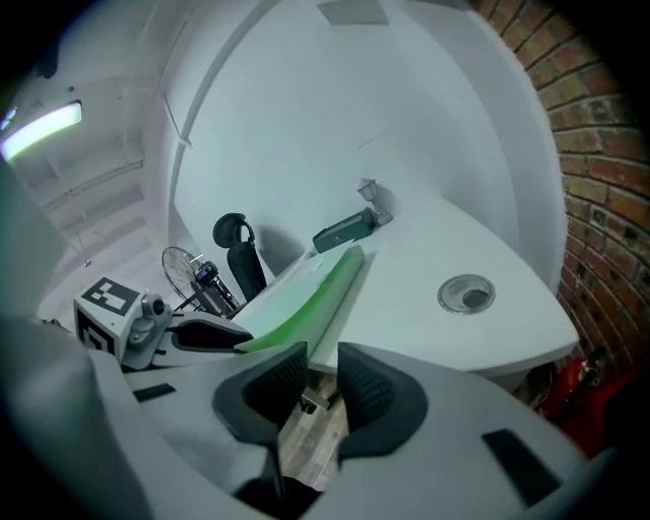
Estimate depth: the surface at (415,170).
(A) 23 cm
(B) 45 cm
Answer: (B) 45 cm
What's the z-distance of the surface at (363,298) from the camera?
(A) 242 cm
(B) 25 cm
(C) 113 cm
(D) 53 cm
Answer: (B) 25 cm
How far is the surface at (238,275) from where the picture was taken?
(A) 59 cm
(B) 30 cm
Answer: (A) 59 cm
Let me know the depth of the surface at (212,140).
(A) 123 cm
(B) 72 cm
(C) 42 cm
(D) 211 cm
Answer: (B) 72 cm
Can you tell how far the surface at (444,226) is from the camera?
(A) 29 cm
(B) 20 cm
Answer: (A) 29 cm
